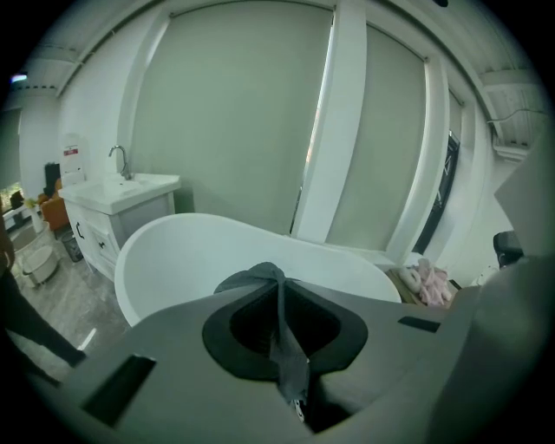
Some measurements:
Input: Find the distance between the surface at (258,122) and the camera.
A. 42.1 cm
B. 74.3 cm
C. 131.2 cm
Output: B.
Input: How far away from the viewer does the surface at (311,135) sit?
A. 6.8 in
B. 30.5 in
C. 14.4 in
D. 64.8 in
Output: B.
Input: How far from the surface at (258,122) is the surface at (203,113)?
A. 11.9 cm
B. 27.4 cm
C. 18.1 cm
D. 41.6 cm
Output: D.
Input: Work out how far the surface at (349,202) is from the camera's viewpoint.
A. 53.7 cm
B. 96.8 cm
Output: B.
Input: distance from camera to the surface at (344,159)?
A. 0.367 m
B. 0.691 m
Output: B.
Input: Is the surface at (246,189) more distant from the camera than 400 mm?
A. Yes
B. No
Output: A.
